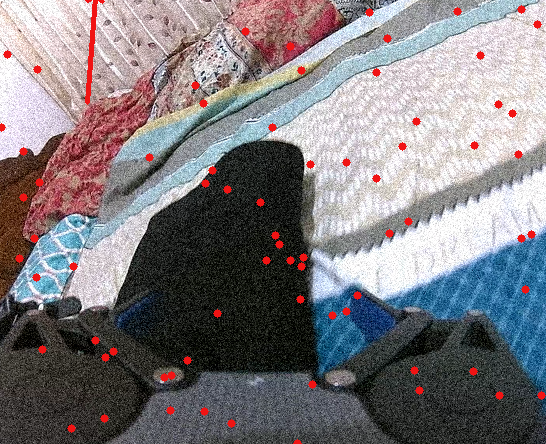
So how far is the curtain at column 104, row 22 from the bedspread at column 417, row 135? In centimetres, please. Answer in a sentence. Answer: A string stretched from the curtain at column 104, row 22 to the bedspread at column 417, row 135 would measure 153.9 cm.
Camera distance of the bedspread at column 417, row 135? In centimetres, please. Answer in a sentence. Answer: The distance between the camera and the bedspread at column 417, row 135 comes out to 22.9 cm.
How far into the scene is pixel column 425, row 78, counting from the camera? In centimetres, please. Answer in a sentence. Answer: Pixel column 425, row 78 sits 28.0 cm from the camera.
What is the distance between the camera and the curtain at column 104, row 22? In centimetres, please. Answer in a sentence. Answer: Relative to the camera, the curtain at column 104, row 22 sits at a depth of 101.6 cm.
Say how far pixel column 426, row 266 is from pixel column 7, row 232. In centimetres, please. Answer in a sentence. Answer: From pixel column 426, row 266 to pixel column 7, row 232 it is 132.9 cm.
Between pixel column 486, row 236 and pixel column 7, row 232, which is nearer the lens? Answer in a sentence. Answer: Comparing pixel column 7, row 232 with pixel column 486, row 236, the nearer to the camera is pixel column 486, row 236.
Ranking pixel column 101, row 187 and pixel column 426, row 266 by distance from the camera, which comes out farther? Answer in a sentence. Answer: Measured from the camera, the farther of pixel column 101, row 187 and pixel column 426, row 266 is pixel column 101, row 187.
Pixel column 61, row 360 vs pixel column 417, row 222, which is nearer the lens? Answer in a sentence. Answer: Comparing how far pixel column 61, row 360 and pixel column 417, row 222 are from the camera, the nearer is pixel column 61, row 360.
